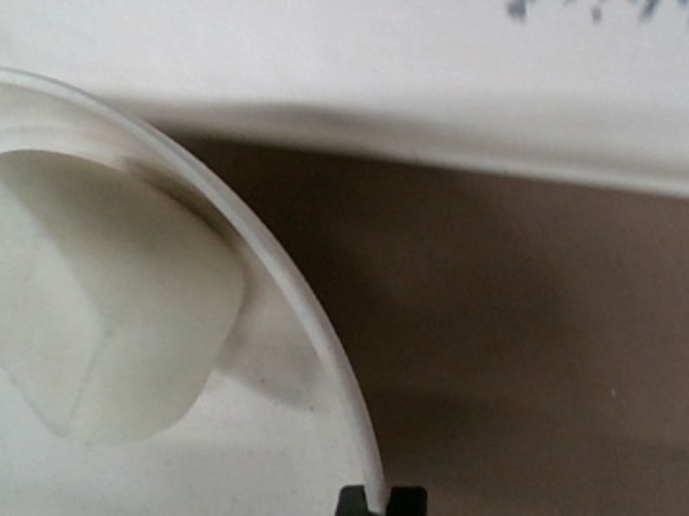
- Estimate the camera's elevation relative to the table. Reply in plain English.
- It's 19.2cm up.
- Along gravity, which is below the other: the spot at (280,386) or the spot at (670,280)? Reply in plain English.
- It's the spot at (670,280).
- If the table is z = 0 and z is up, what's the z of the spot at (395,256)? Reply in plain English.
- It's 0.0cm up.
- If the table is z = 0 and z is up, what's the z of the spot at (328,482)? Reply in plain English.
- Its height is 3.5cm.
